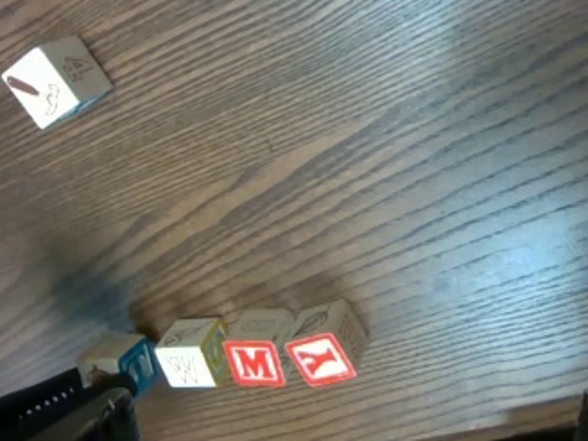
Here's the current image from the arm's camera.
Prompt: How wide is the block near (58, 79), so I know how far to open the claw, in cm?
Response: 3.9 centimetres.

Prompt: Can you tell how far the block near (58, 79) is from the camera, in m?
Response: 0.265 metres.

